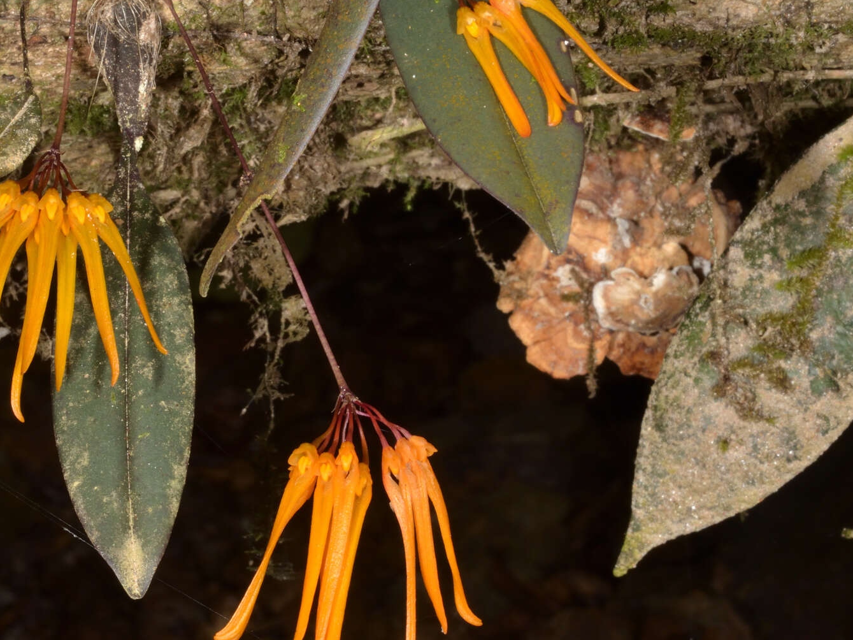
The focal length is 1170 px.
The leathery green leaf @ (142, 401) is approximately 1.8 cm in width.
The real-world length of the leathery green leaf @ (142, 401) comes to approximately 5.5 cm.
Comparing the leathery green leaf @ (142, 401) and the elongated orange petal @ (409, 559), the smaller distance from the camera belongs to the elongated orange petal.
